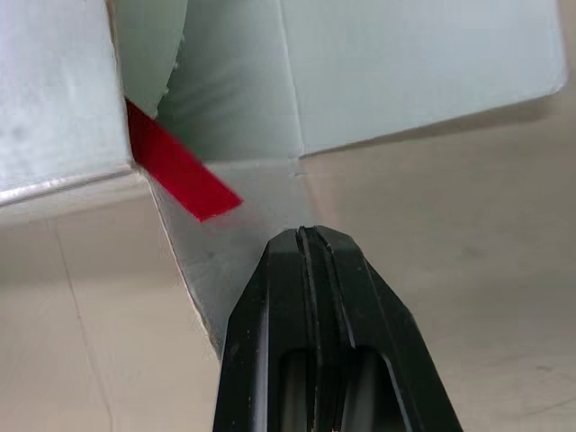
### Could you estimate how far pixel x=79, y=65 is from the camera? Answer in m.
about 0.061 meters

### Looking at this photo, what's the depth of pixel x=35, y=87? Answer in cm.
about 6.4 centimeters

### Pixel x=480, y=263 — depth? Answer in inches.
about 4.5 inches

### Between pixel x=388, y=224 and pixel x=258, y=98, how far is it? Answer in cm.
about 6.6 centimeters

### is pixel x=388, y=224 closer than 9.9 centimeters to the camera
nope

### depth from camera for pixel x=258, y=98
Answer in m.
about 0.132 meters

